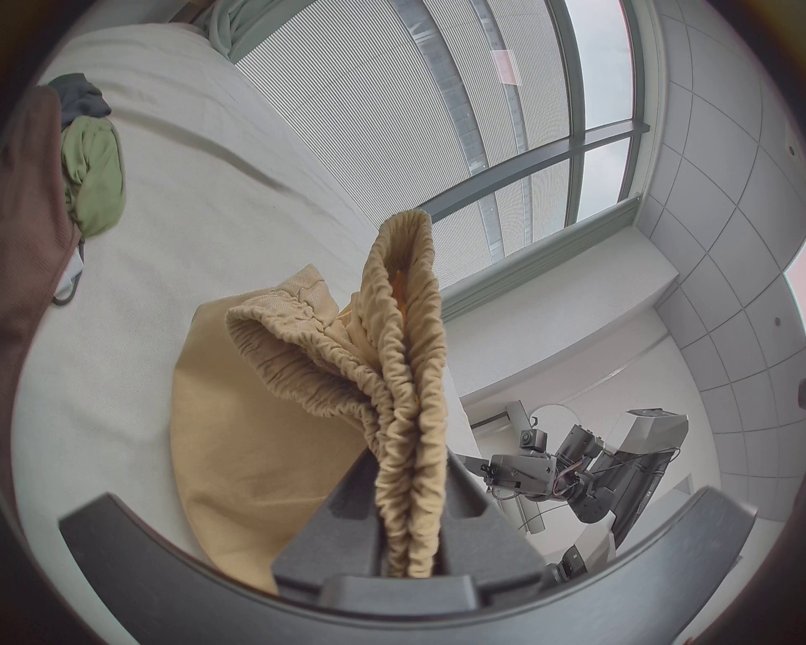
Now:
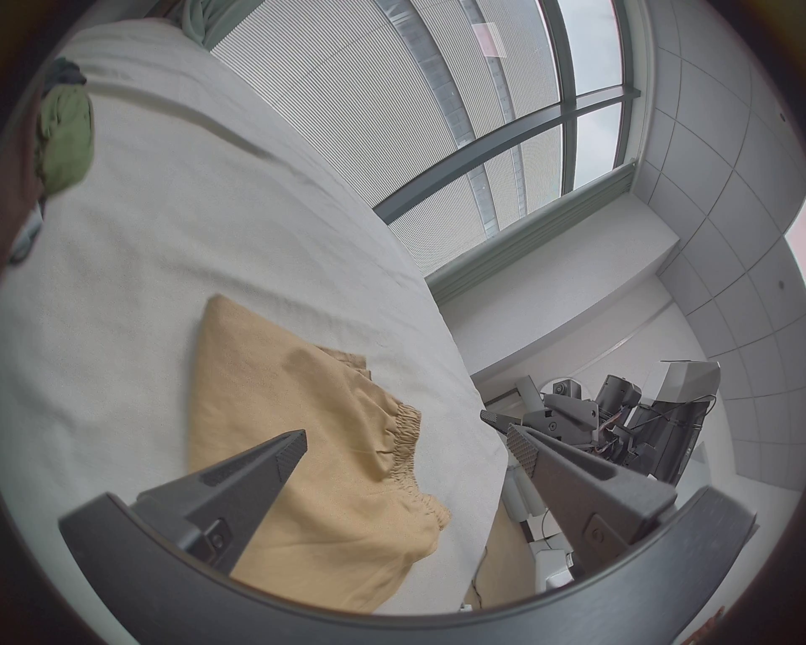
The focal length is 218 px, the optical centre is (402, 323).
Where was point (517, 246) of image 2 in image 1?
[519, 273]
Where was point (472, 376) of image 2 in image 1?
[463, 398]
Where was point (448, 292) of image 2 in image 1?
[448, 312]
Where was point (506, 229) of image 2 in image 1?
[510, 256]
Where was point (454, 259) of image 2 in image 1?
[457, 281]
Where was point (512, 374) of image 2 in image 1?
[503, 398]
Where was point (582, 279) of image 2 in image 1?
[580, 309]
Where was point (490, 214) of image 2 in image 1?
[496, 236]
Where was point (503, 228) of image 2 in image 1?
[508, 255]
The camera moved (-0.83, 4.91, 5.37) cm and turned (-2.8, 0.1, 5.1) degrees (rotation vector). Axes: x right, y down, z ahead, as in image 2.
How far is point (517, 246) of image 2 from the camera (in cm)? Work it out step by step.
Same point in image 1: (519, 273)
Lens distortion: too large to triangulate
Estimated depth ≈ 176.7 cm
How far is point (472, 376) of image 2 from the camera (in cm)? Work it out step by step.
Same point in image 1: (463, 398)
Lens distortion: small
With the camera's turn undone = (463, 398) rotated by (2.8, -0.1, -5.1) degrees = (468, 381)
Disparity in y = 381 − 376 = 5 px, too small to triangulate
Estimated depth ≈ 199.2 cm
